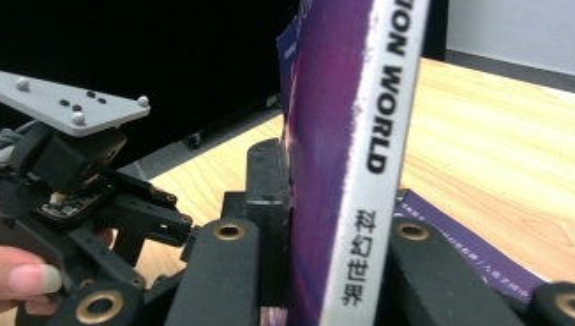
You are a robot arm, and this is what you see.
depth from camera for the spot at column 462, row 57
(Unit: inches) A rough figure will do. Close to 66 inches.
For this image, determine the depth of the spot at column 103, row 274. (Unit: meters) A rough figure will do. It's 0.18 meters away.
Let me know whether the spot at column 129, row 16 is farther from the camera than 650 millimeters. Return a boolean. True
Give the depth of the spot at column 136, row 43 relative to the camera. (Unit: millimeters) The depth is 1184 millimeters.
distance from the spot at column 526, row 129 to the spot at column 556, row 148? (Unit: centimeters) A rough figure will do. Roughly 3 centimeters.
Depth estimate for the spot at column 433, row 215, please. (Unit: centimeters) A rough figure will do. Somewhere near 27 centimeters.
